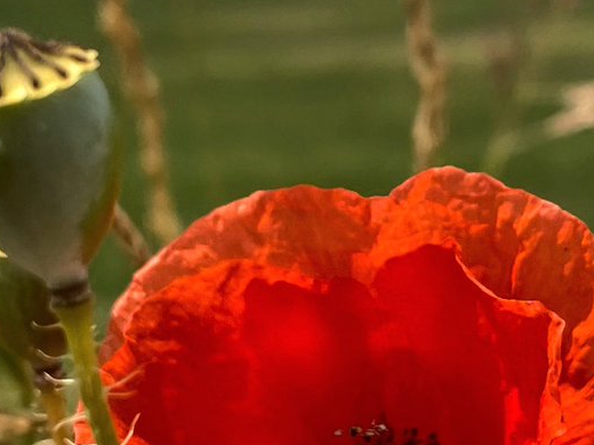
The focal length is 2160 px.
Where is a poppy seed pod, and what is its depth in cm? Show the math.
Position in the image: (39, 155)
Opposite edges: (19, 32), (66, 294)
Span in the image = sqrt((66 - 19)^2 + (294 - 32)^2) = 266 px
True span ≈ 1.7 cm
Depth = focal length * true span / span in the image = 2160 * 1.7 / 266 = 13.8 cm
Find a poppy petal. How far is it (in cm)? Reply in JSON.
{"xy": [513, 260], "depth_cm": 18.3}
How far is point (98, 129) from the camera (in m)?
0.140
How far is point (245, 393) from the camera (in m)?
0.200
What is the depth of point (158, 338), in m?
0.189
